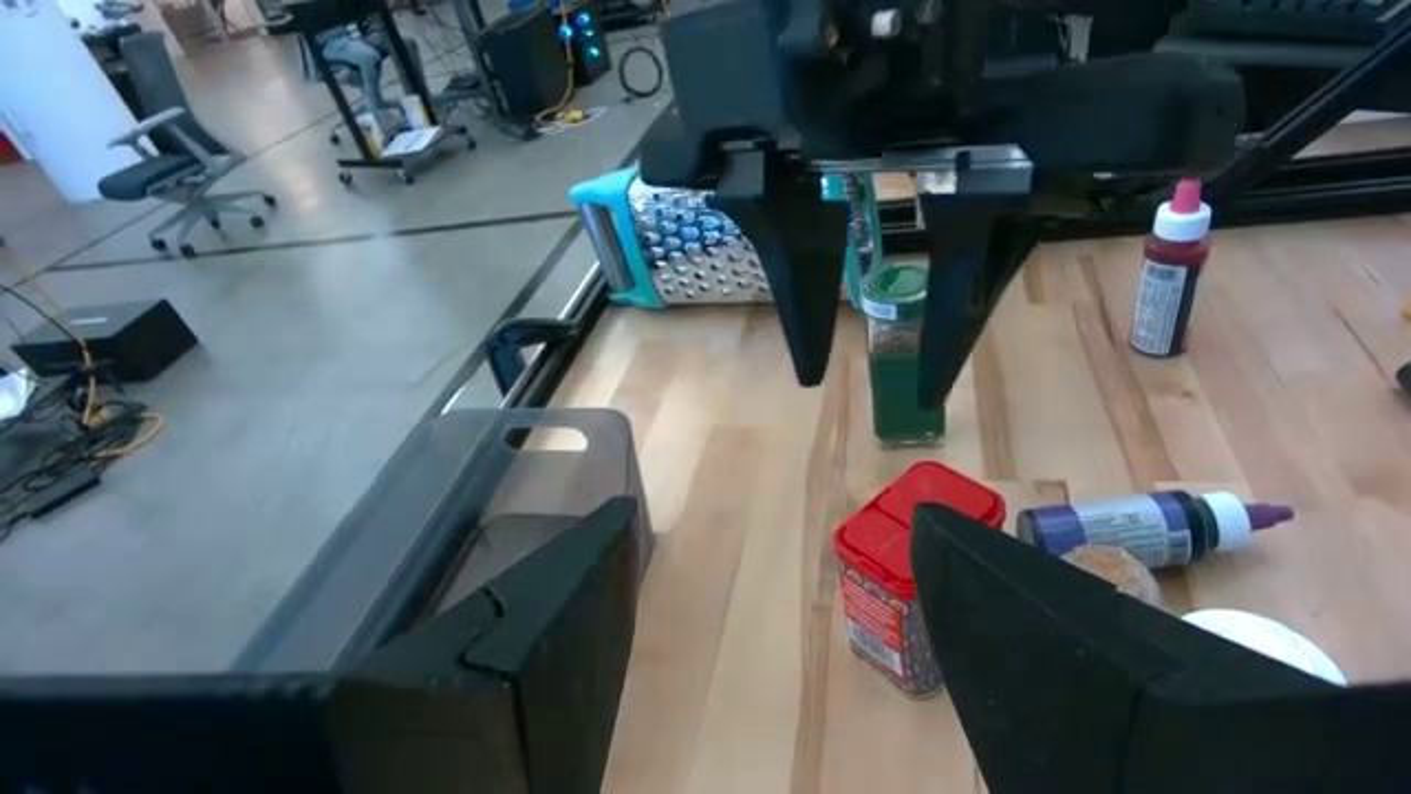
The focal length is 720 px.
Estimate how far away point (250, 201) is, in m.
4.00
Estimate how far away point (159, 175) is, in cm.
348.1
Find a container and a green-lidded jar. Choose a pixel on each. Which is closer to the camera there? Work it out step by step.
Container: at (889, 640), depth: about 30.4 cm
Green-lidded jar: at (909, 426), depth: about 43.1 cm
Compare the depths: 30.4 < 43.1
Closer to the camera: container
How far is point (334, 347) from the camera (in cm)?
255.7
